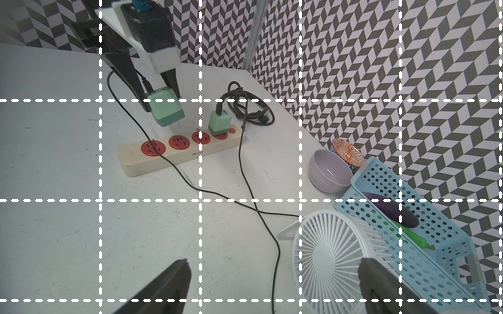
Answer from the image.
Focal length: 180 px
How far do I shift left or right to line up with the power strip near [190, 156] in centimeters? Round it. Left: 15 centimetres.
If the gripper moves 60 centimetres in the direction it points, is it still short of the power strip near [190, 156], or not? No.
